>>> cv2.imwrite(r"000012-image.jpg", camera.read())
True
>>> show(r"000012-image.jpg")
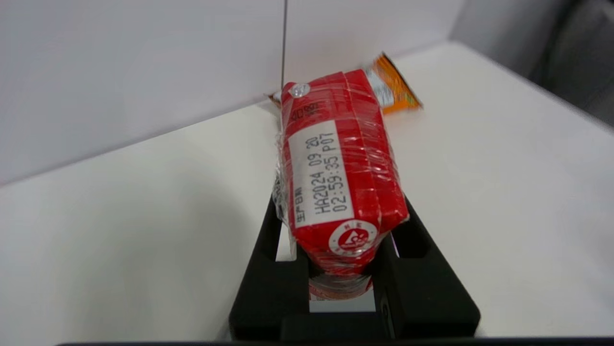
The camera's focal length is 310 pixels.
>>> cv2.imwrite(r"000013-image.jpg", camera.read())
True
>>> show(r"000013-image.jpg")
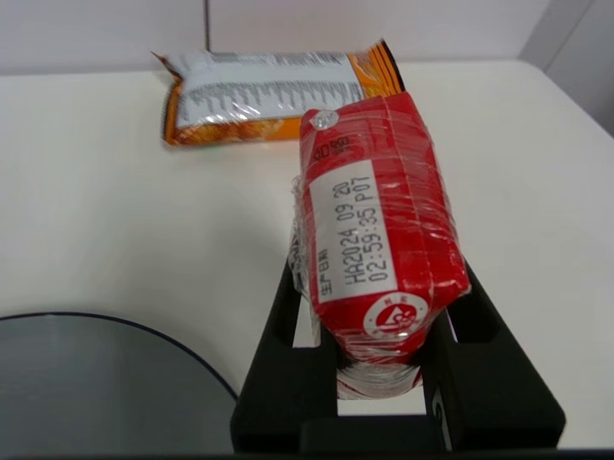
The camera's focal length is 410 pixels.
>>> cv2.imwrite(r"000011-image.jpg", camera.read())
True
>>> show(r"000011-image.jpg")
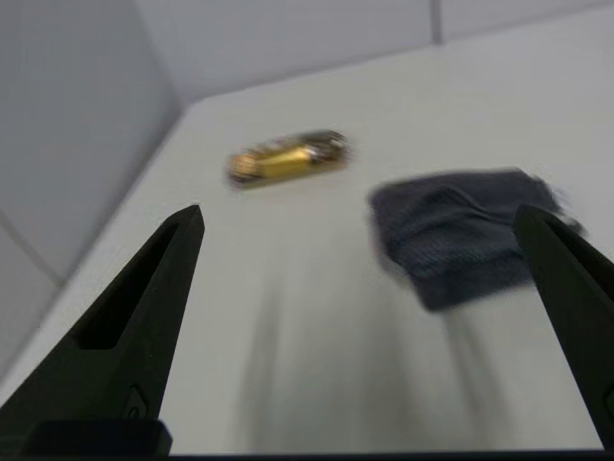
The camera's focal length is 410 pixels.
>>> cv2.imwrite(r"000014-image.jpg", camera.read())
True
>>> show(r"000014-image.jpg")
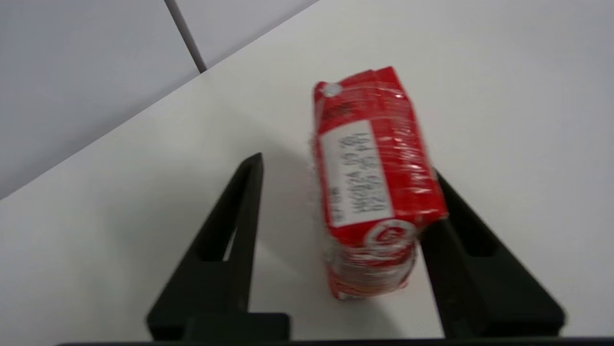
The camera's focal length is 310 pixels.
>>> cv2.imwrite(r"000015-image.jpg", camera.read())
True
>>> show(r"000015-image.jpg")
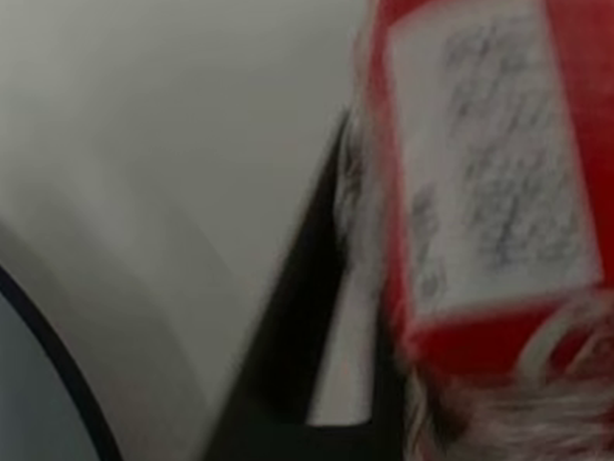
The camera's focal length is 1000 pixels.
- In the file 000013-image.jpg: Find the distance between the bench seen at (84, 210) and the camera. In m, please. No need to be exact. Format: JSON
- {"estimate_m": 0.29}
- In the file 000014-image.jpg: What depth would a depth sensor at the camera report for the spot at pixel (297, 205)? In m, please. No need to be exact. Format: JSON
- {"estimate_m": 0.17}
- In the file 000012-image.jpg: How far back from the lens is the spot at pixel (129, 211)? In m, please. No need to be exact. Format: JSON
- {"estimate_m": 0.33}
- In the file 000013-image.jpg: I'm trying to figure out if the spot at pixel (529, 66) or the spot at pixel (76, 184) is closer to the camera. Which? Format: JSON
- {"estimate": "spot at pixel (76, 184)"}
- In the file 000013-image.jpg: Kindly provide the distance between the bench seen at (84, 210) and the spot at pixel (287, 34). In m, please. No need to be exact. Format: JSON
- {"estimate_m": 0.27}
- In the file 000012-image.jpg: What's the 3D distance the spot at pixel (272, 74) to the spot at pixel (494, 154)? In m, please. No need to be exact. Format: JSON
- {"estimate_m": 0.35}
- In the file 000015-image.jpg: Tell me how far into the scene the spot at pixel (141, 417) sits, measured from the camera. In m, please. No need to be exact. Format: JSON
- {"estimate_m": 0.19}
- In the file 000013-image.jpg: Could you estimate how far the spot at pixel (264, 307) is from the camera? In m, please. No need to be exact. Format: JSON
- {"estimate_m": 0.26}
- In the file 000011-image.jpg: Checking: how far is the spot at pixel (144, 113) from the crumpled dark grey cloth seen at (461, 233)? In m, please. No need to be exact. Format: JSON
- {"estimate_m": 0.47}
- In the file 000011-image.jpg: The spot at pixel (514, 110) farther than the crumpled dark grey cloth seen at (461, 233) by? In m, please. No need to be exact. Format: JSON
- {"estimate_m": 0.16}
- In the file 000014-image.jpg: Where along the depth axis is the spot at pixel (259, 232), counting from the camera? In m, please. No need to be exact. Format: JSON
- {"estimate_m": 0.17}
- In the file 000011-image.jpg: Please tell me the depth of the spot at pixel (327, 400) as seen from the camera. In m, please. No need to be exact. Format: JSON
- {"estimate_m": 0.21}
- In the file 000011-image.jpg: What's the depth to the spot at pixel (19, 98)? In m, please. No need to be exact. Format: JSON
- {"estimate_m": 0.36}
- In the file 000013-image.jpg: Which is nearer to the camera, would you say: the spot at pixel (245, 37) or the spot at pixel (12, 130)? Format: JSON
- {"estimate": "spot at pixel (12, 130)"}
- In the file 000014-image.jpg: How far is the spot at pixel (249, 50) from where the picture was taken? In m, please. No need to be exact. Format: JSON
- {"estimate_m": 0.24}
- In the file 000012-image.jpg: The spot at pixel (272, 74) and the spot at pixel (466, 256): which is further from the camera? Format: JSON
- {"estimate": "spot at pixel (272, 74)"}
